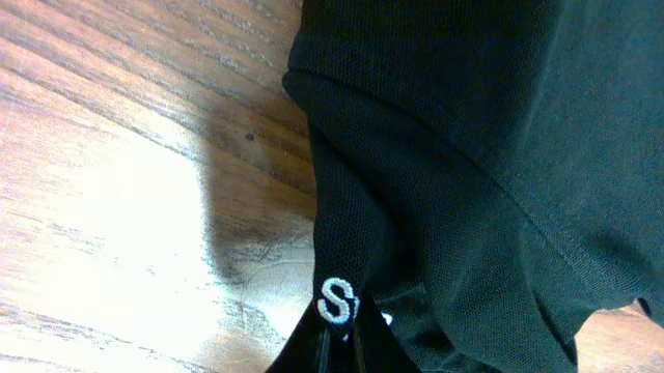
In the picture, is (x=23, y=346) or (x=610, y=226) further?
(x=610, y=226)

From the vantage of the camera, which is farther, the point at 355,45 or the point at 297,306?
the point at 297,306

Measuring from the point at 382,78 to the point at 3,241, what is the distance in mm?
128

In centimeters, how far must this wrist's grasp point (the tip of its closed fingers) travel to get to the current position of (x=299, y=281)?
3.0

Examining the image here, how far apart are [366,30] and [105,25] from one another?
7.4 centimetres

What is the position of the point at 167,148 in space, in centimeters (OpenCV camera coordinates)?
(-5.1, -1.2, 10.3)

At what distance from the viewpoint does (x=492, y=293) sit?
0.131 meters

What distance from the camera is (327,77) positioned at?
10.2cm

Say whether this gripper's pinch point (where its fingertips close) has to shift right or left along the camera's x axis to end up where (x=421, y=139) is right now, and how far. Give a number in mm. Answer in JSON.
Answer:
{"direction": "right", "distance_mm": 30}

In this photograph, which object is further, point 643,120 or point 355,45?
point 643,120

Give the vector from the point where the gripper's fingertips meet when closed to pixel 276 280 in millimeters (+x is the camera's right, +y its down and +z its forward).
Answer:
(-20, 0, 26)

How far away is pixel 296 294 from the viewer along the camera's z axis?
124 millimetres

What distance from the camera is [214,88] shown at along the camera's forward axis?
3.97 inches

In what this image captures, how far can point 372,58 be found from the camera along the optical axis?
0.337 ft

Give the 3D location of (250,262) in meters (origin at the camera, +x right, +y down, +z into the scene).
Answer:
(-0.029, 0.026, 0.118)

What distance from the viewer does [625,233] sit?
0.459ft

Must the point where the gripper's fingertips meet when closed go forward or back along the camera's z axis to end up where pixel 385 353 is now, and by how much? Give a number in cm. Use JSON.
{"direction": "back", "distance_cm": 3.6}

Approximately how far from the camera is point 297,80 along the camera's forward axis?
0.337 feet

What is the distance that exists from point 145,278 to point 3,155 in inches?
2.12

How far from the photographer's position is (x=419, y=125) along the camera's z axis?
0.111 metres

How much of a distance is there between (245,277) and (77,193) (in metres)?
0.059

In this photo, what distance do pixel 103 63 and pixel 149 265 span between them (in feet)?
0.211

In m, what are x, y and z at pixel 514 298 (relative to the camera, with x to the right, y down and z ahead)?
(0.071, 0.045, 0.133)

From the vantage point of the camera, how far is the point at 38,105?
0.095m

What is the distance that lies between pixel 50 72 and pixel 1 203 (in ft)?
0.142
